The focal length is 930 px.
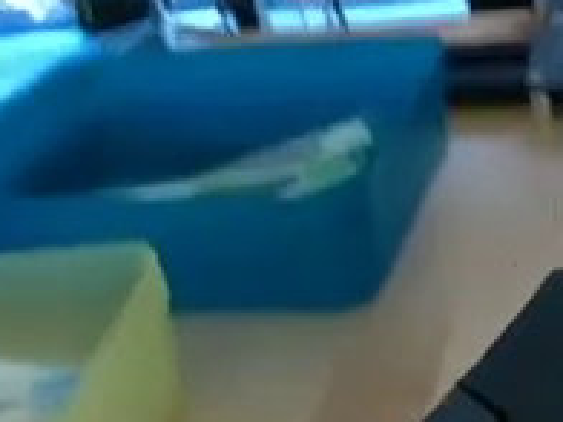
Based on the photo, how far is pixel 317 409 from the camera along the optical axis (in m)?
0.393

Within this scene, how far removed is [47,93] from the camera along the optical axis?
62.6 centimetres

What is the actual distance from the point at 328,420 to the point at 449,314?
76 mm

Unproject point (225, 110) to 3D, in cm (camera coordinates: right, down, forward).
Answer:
(-3.3, -6.5, 62.3)

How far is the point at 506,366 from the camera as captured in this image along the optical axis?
78mm

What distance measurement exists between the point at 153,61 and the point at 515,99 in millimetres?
234

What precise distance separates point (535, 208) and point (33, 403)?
10.01 inches

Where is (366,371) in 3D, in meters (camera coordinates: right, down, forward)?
(0.037, 0.068, 0.404)

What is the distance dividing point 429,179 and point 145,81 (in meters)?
0.213

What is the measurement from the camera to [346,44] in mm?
572

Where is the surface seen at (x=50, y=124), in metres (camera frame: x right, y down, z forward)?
(-0.136, -0.054, 0.623)

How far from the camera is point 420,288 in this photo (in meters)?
0.445

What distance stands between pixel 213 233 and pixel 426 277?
0.333 ft

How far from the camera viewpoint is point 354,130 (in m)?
0.553

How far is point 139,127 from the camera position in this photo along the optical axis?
25.68 inches

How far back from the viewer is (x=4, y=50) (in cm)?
385.7

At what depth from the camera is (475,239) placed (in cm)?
47.0

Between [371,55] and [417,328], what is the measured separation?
0.209 m
